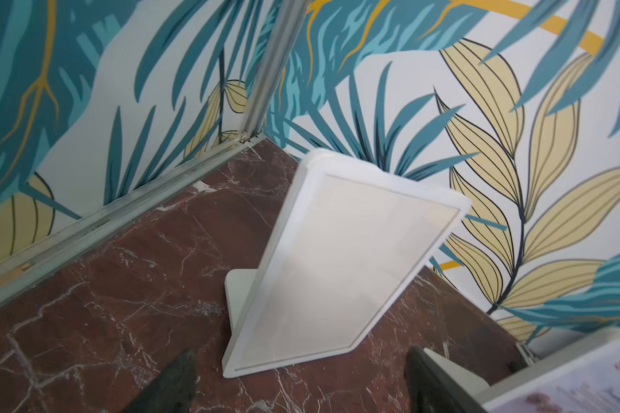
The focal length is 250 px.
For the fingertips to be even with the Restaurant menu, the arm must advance 0.070 m.
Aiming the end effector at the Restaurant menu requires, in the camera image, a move down.
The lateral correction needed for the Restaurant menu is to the right.
